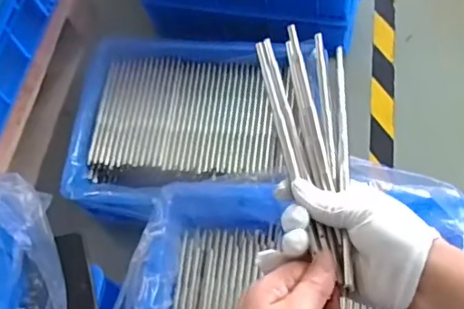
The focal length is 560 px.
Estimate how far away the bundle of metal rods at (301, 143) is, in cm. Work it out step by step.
Endpoints: (291, 24), (350, 294)
Real span ≈ 21.7 cm
Apparent span = sqrt((350 - 291)^2 + (294 - 24)^2) = 276 px
Depth = focal length * real span / apparent span = 560 * 21.7 / 276 = 44.0 cm
